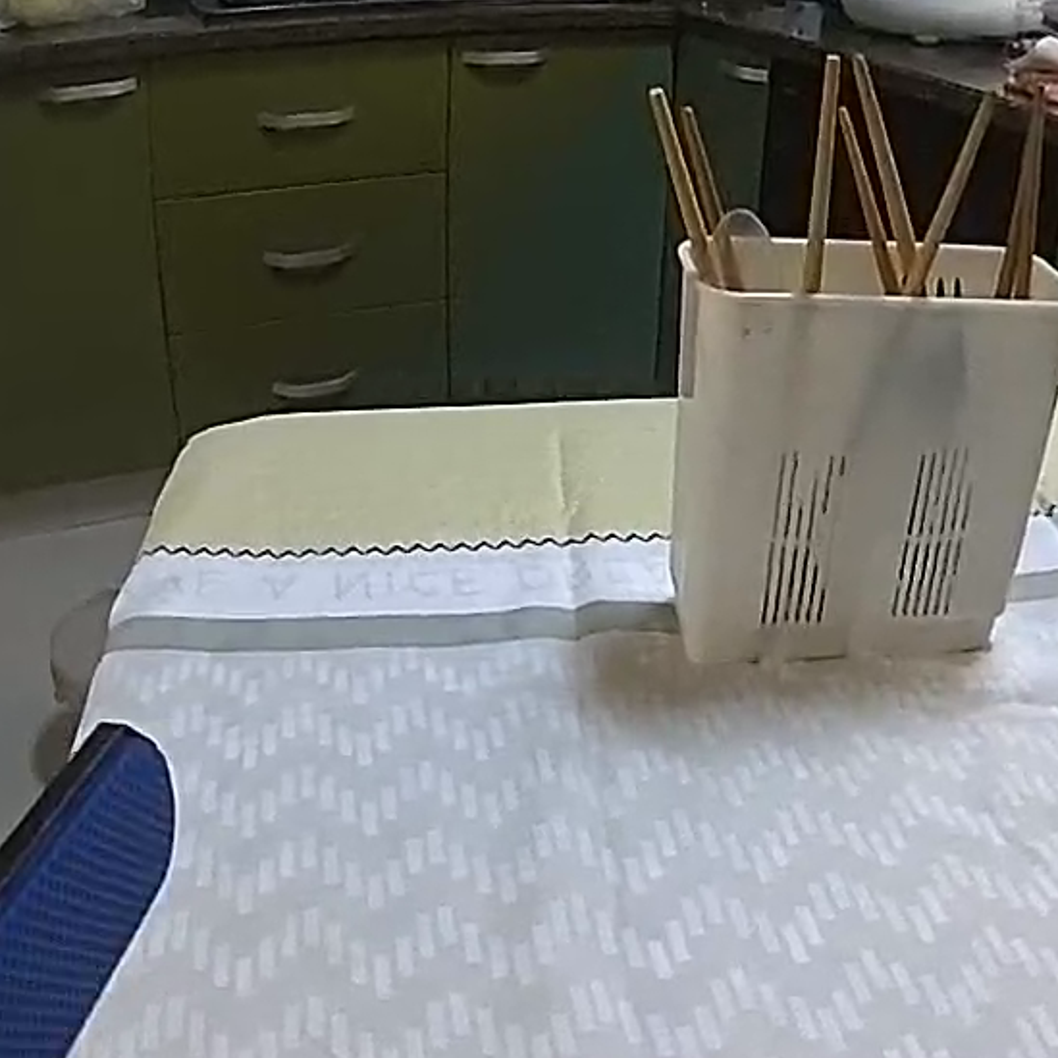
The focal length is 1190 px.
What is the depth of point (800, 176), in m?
1.71
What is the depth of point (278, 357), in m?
1.85
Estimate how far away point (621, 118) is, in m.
1.95
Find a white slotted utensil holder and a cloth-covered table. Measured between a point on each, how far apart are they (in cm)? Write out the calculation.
White slotted utensil holder: at (875, 475), depth ≈ 43.1 cm
Cloth-covered table: at (588, 997), depth ≈ 31.6 cm
Offset across the image ≈ 17.8 cm
Depth offset = 43.1 - 31.6 = 11.5 cm
Straight-line distance = √(offset across the image² + depth offset²) = √(17.8² + 11.5²) = 21.2 cm
